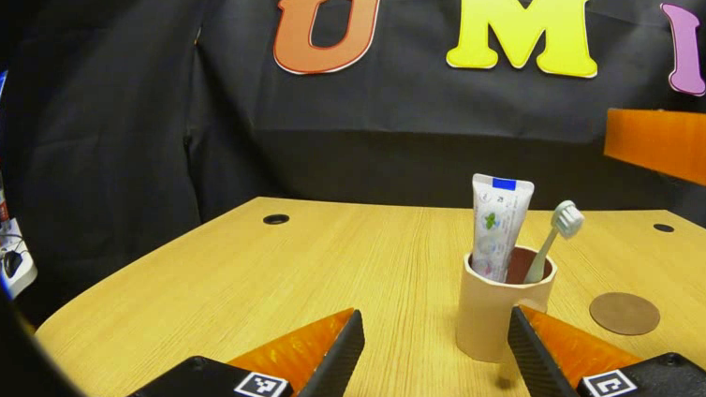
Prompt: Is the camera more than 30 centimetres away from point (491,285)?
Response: No

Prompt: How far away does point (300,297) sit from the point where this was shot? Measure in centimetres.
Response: 33.4 centimetres

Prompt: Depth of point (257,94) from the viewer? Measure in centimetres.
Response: 66.6 centimetres

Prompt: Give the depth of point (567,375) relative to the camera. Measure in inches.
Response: 2.5 inches

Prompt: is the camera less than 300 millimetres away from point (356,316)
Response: Yes

